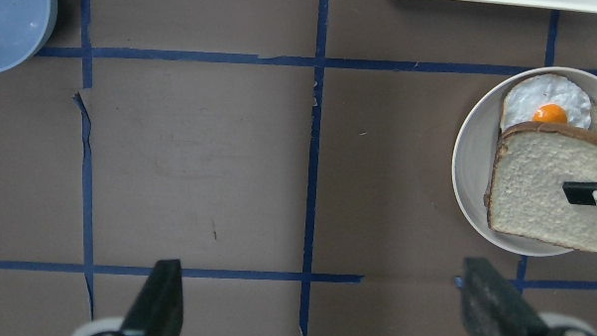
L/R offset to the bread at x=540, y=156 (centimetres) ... right: 23.4
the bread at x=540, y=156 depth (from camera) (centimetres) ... 44.1
